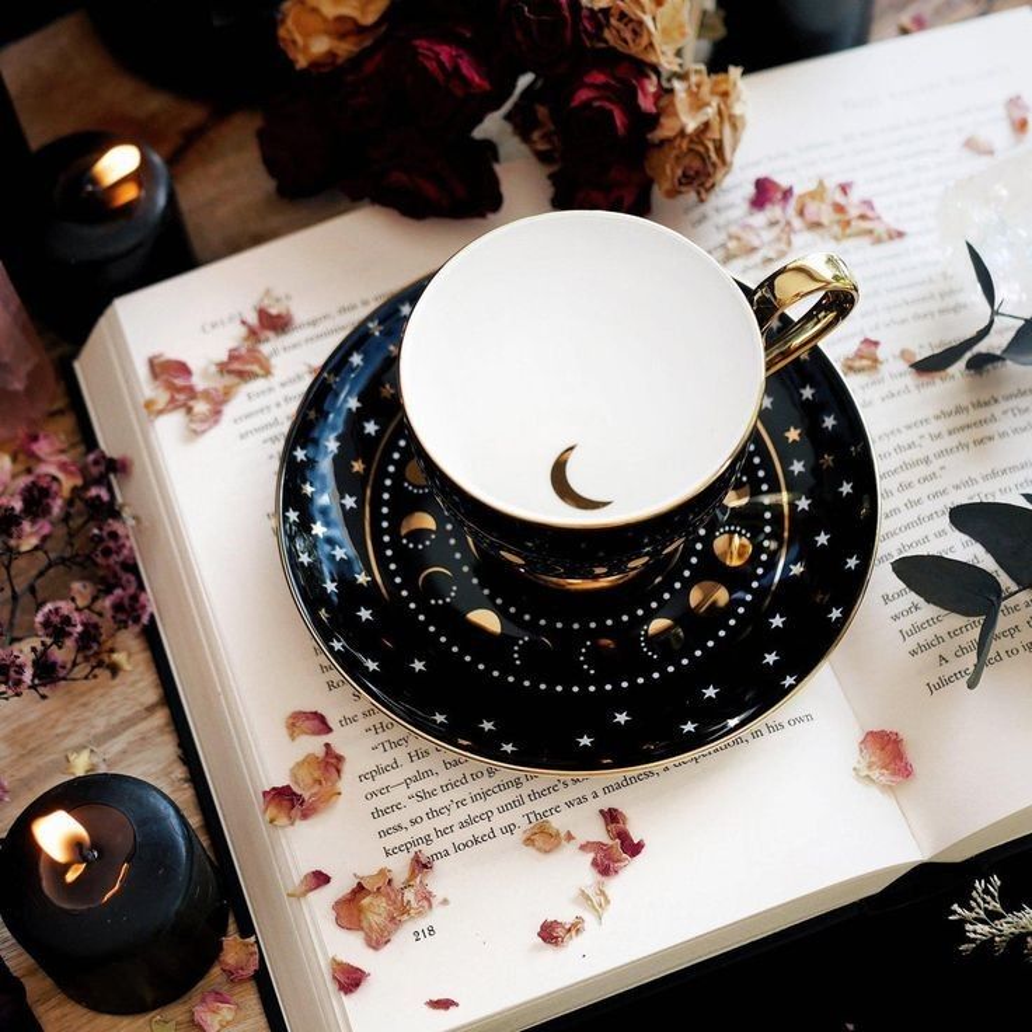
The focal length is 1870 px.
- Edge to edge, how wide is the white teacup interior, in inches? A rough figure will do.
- Approx. 4 inches
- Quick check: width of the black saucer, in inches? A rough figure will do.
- Approx. 6 inches
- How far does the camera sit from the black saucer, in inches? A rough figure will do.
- Approx. 18 inches
